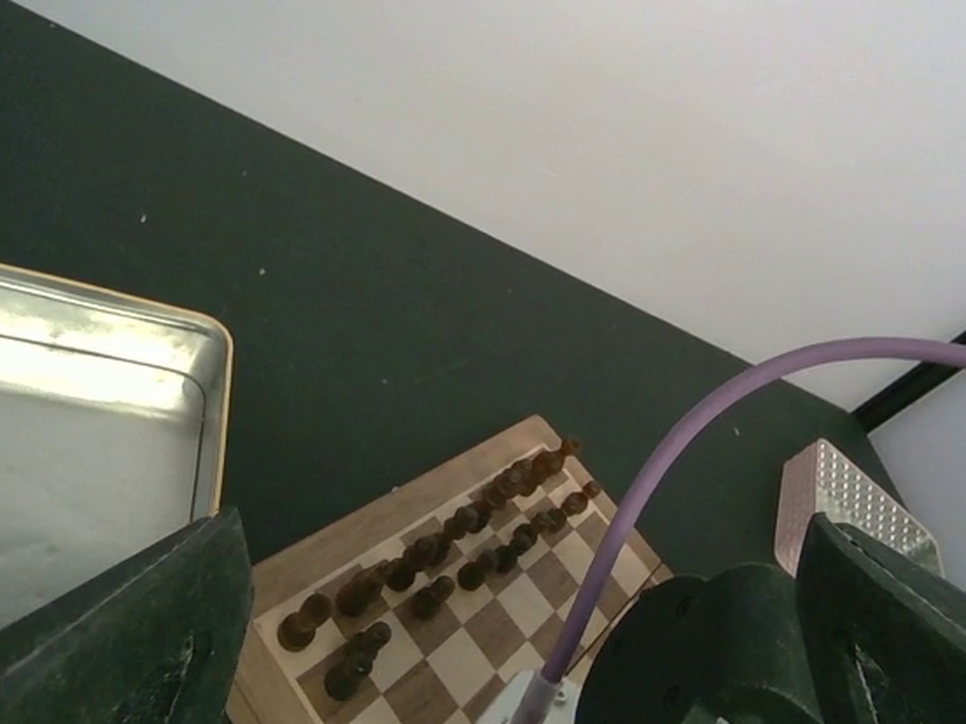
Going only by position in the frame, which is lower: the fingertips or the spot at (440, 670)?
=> The spot at (440, 670).
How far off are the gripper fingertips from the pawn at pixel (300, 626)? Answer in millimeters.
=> 258 mm.
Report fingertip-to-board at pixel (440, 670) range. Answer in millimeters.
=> 298 mm.
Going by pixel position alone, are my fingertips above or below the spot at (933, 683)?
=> Above.
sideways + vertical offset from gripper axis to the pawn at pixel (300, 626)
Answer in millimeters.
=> Left: 103 mm, down: 187 mm.
